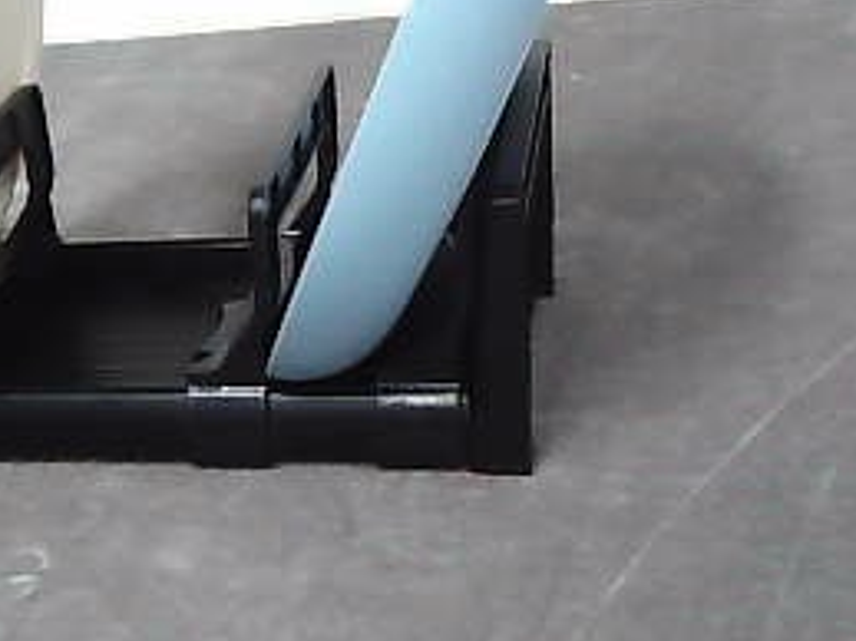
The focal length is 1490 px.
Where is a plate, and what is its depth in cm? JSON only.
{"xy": [477, 11], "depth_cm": 31.1}
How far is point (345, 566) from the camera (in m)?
0.367
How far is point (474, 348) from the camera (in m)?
0.391
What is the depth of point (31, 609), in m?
0.371
